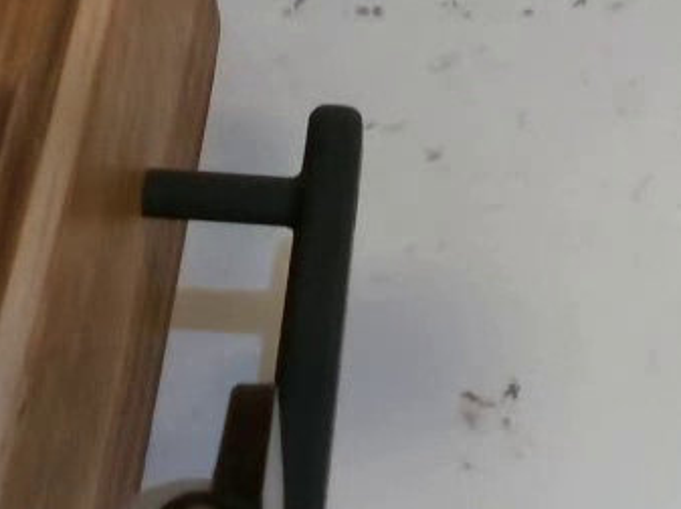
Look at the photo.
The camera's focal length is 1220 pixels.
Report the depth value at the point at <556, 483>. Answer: About 13.2 in
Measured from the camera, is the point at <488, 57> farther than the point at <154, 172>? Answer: Yes
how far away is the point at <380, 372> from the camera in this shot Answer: About 14.0 in
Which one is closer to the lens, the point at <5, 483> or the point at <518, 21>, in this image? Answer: The point at <5, 483>
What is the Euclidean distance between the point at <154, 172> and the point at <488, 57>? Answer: About 5.6 in
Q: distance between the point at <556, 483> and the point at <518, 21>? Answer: About 6.3 in
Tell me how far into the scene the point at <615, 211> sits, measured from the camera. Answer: About 14.8 in
